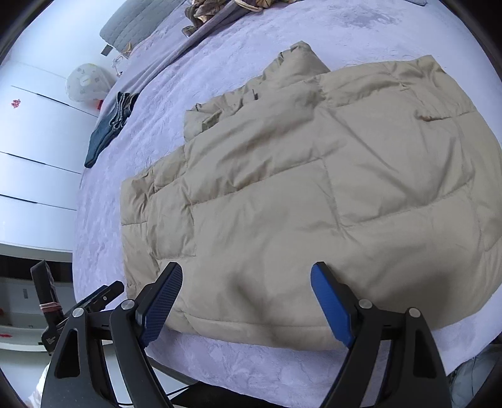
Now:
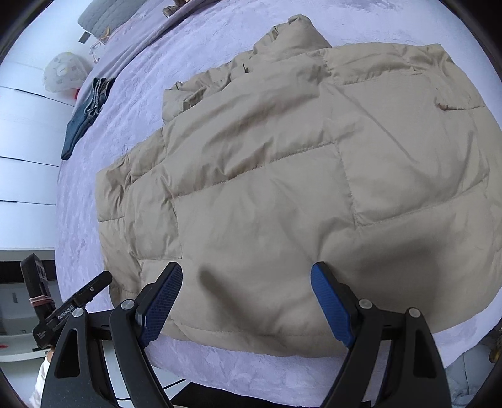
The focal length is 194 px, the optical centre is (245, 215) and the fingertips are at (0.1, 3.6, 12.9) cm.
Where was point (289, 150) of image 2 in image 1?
[284, 166]
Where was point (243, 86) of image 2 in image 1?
[251, 112]
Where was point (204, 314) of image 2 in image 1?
[210, 304]
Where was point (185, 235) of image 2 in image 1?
[200, 236]
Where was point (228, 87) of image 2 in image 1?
[239, 111]
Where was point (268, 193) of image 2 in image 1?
[266, 201]
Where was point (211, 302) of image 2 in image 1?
[217, 293]
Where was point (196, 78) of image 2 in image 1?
[214, 101]
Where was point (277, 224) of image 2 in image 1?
[272, 226]
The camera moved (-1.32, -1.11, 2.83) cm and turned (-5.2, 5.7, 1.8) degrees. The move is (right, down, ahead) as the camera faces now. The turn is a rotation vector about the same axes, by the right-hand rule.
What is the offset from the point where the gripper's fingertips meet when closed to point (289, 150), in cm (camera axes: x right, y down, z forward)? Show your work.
Same point in image 1: (284, 166)
Lens distortion: small
Without the rotation = (284, 166) rotated by (5.2, -5.7, -1.8) degrees = (263, 147)
Disparity in x = 263 - 289 = -26 px
Pixels from centre = 263 - 245 = 18 px
Depth = (focal length · move right - pixels from centre · move ahead) / disparity = (194 · (-1.32) - 18 · 2.83) / (-26) = (-256.08 - 50.94) / (-26) = -307.02 / (-26) = 11.8 cm
Right of the camera ≈ 2.8 cm
Down from the camera ≈ -4.2 cm
From the fingertips = (right, down, depth) - fingertips = (2.8, -4.2, 11.8) - (0.1, 3.6, 12.9) = (2.7, -7.8, -1.1) cm
Between the fingers? no
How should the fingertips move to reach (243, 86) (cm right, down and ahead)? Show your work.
Same point in image 1: (251, 112)
Lens distortion: large, but it has little effect on this depth
Without the rotation = (251, 112) rotated by (5.2, -5.7, -1.8) degrees = (228, 88)
Disparity in x = 228 - 243 = -15 px
Pixels from centre = 228 - 245 = -17 px
Depth = (focal length · move right - pixels from centre · move ahead) / disparity = (194 · (-1.32) - (-17) · 2.83) / (-15) = (-256.08 - (-48.11)) / (-15) = -207.97 / (-15) = 13.9 cm
Right of the camera ≈ -0.2 cm
Down from the camera ≈ -11.0 cm
From the fingertips = (right, down, depth) - fingertips = (-0.2, -11.0, 13.9) - (0.1, 3.6, 12.9) = (-0.3, -14.6, 1.0) cm
Between the fingers? no
